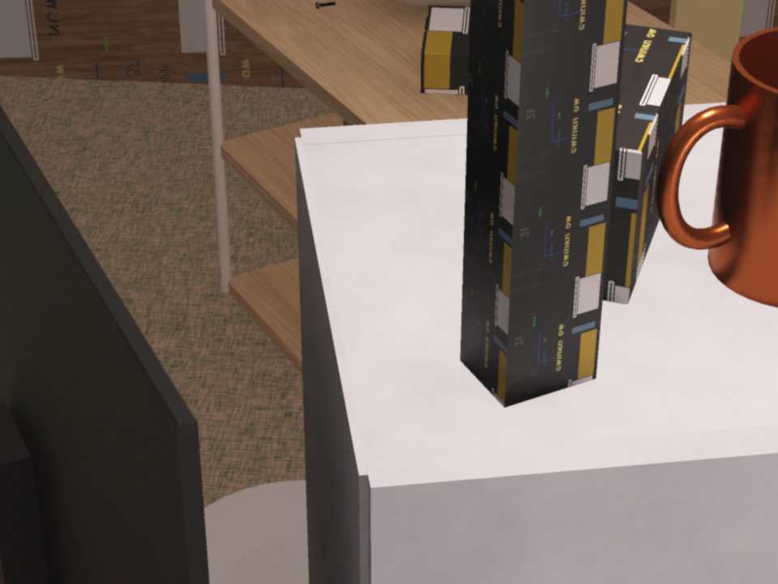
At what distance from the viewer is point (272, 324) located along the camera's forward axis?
153.8 centimetres

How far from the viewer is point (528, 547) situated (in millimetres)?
701

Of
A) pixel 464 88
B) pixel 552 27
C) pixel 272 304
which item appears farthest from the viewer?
pixel 272 304

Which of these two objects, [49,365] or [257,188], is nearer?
[49,365]

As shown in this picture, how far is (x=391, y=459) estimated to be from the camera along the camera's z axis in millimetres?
688

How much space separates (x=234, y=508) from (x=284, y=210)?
260 mm

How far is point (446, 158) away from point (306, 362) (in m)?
0.14

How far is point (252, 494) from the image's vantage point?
1326mm

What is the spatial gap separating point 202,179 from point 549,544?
3.710 ft

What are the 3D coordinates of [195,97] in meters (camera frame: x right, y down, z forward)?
(-0.217, -0.218, 1.937)

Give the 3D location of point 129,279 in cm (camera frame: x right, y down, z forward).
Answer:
(-24.4, -1.2, 162.2)

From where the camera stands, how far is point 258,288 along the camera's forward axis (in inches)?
62.45

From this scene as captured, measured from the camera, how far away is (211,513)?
130.8 centimetres

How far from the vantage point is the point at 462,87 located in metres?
1.28

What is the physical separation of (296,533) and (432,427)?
0.63m

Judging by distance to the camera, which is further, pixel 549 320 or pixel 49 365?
pixel 49 365

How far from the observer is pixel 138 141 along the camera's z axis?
6.071 feet
